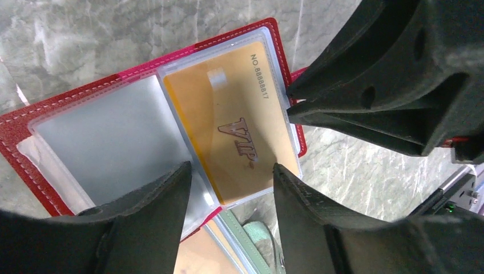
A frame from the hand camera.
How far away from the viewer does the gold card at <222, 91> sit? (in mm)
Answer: about 136 millimeters
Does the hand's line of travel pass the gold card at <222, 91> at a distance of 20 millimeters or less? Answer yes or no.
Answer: no
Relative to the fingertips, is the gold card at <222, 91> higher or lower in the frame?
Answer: higher
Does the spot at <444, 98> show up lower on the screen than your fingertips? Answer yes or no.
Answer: no
